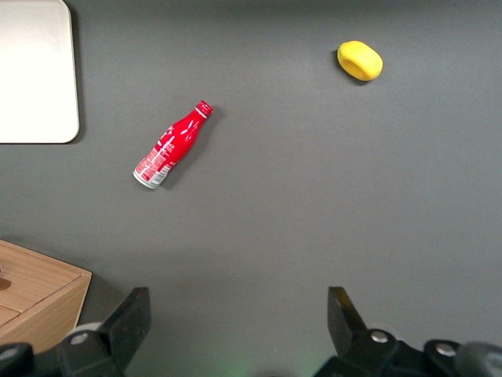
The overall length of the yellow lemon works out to 8 cm.
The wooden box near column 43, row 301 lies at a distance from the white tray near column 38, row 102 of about 37 cm.
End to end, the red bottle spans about 19 cm.
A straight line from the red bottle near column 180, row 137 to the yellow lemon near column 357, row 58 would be 34 cm long.
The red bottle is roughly 5 cm across.
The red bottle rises 5 cm from the table.
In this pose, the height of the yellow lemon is 5 cm.
